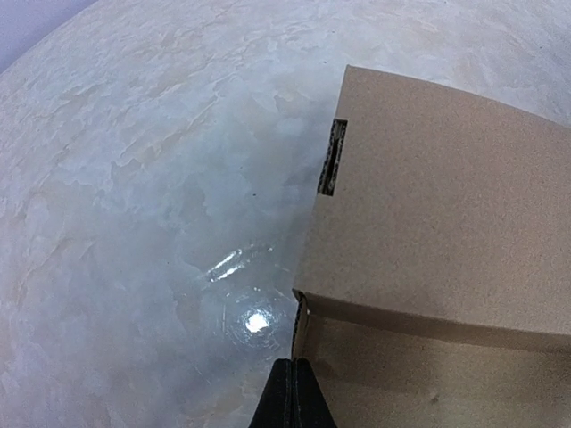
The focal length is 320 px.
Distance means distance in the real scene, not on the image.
Question: Quick check: how far is point (49, 383) from point (492, 193)?
Answer: 233 mm

Question: Quick check: how far is point (308, 264) from point (518, 215)?
Answer: 78 mm

Question: Quick check: how far is point (460, 252) from point (533, 308)?
Answer: 36 mm

Question: How much larger is the depth of point (49, 383) than that of point (492, 193)?
Answer: 28 mm

Question: Depth estimate for point (460, 252), please.
Answer: 91 mm

Question: Camera-to-point (109, 18) range?
Answer: 266 mm

Question: From the camera, how far is point (533, 308)?
Answer: 81 mm

